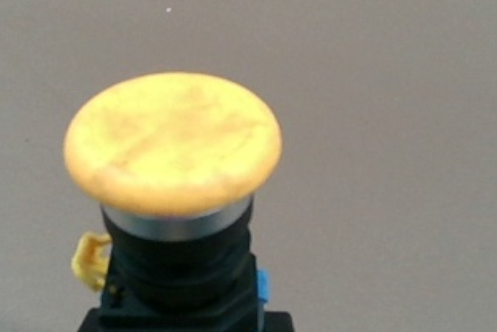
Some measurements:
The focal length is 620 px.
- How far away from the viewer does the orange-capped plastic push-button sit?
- 104 mm
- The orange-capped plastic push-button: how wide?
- 37 mm
